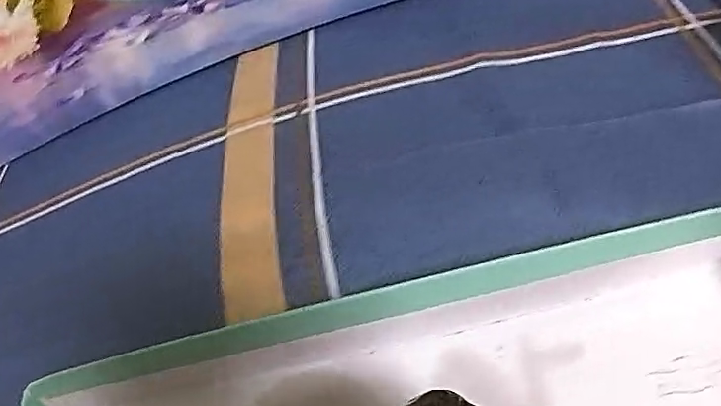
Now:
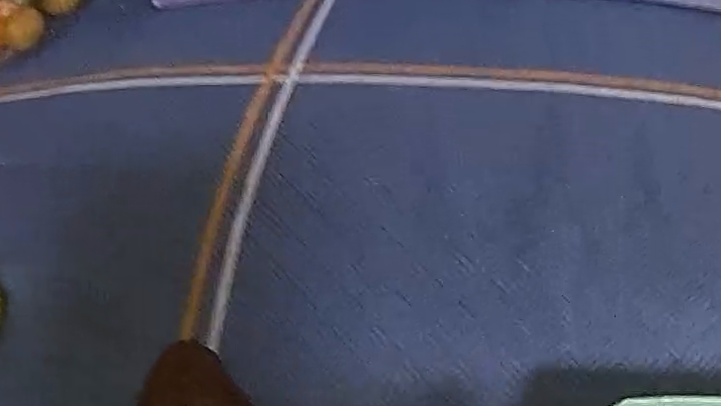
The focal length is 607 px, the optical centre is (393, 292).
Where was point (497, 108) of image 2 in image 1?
[59, 220]
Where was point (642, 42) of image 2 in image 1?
[158, 121]
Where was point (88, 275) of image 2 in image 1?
out of view
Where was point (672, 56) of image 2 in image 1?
[173, 123]
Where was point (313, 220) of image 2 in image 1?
out of view
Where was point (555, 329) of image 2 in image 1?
[58, 350]
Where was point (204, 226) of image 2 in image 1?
out of view
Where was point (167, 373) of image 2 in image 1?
out of view
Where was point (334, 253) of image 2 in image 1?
out of view
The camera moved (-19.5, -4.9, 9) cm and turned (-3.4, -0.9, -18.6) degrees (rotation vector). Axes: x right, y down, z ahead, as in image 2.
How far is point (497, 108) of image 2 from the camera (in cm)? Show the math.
In image 1: (59, 220)
Lens distortion: too large to triangulate
Depth ≈ 21.0 cm
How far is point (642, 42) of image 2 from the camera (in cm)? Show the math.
In image 1: (158, 121)
Lens distortion: too large to triangulate
Depth ≈ 22.7 cm
